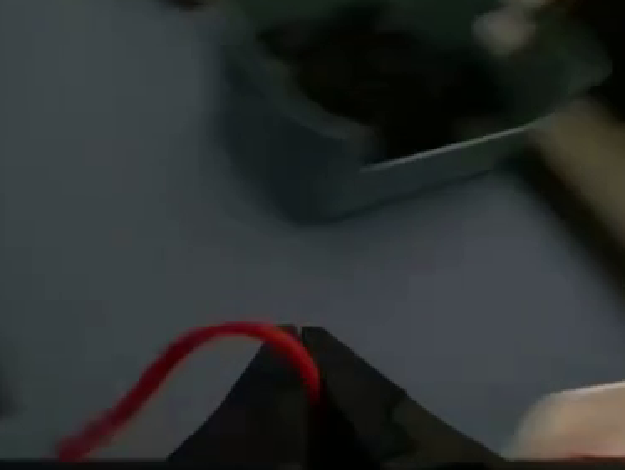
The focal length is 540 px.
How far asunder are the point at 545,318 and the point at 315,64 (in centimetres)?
18.7

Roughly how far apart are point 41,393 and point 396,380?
157mm

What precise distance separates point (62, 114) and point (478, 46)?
268 millimetres

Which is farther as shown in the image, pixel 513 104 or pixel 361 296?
pixel 513 104

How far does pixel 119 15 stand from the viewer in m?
0.390

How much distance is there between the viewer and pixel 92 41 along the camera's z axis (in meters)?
0.364

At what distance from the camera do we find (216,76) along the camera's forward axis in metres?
0.370

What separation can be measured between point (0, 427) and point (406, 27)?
1.059 ft

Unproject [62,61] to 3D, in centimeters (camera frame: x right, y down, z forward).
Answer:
(-16.3, -11.3, 34.3)

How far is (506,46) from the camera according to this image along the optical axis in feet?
1.209

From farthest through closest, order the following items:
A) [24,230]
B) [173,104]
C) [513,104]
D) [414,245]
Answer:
[513,104] → [173,104] → [414,245] → [24,230]

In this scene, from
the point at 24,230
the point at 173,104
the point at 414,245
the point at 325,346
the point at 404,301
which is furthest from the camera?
the point at 173,104

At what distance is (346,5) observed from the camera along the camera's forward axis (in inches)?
13.79

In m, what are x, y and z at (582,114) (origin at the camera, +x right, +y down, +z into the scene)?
(0.963, -0.429, 2.092)

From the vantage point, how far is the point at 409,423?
0.067 meters

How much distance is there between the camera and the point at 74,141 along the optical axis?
0.302 m

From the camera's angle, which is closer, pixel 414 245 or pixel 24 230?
pixel 24 230

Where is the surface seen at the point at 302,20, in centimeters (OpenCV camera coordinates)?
(-0.7, -12.8, 33.5)

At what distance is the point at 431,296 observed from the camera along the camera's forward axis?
296 mm

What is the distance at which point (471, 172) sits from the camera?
363 mm

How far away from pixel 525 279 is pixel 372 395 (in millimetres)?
271

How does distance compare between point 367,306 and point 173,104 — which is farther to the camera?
point 173,104

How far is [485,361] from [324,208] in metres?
0.111
